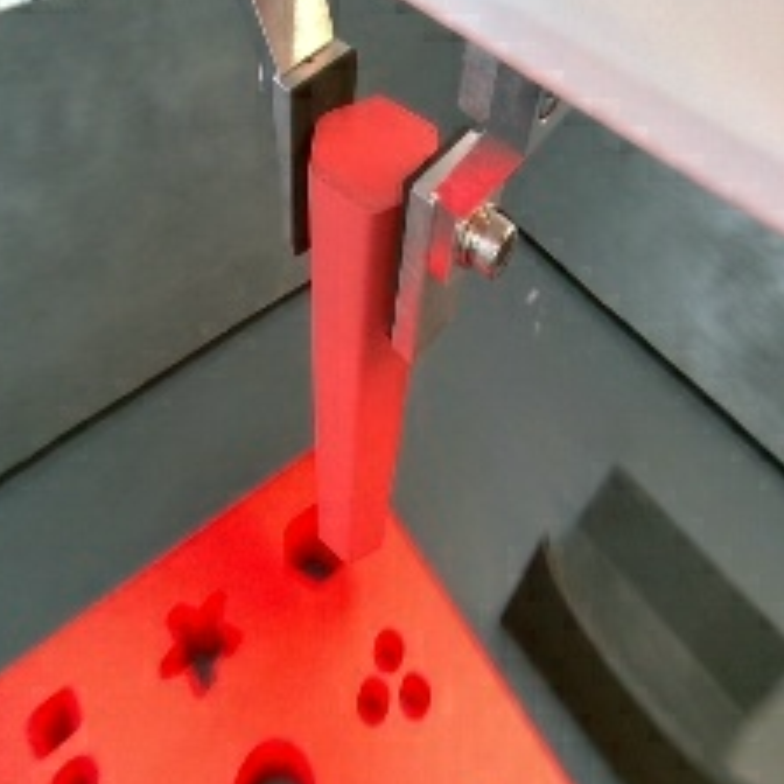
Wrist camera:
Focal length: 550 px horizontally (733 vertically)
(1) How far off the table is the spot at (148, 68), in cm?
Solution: About 12.6 cm
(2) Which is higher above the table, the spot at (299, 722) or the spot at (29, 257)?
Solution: The spot at (29, 257)
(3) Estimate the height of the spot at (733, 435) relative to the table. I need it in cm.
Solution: About 0.0 cm
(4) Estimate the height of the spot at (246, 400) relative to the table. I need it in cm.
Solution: About 0.0 cm
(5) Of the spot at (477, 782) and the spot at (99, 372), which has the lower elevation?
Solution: The spot at (99, 372)
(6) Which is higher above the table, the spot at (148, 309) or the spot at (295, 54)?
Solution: The spot at (295, 54)
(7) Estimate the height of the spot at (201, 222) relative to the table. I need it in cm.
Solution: About 5.8 cm
